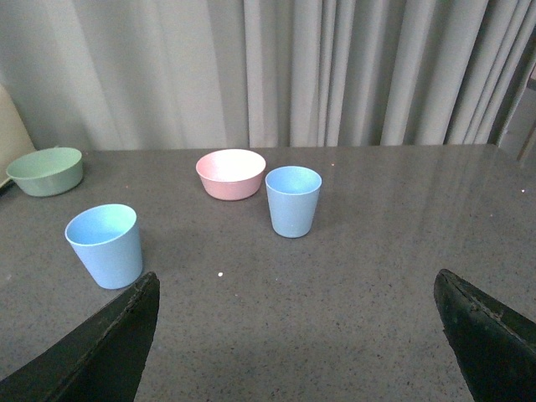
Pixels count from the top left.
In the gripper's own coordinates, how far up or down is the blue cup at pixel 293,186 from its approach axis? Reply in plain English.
It's 6.0 inches down.
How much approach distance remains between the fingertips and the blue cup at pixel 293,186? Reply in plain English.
14.3 inches.
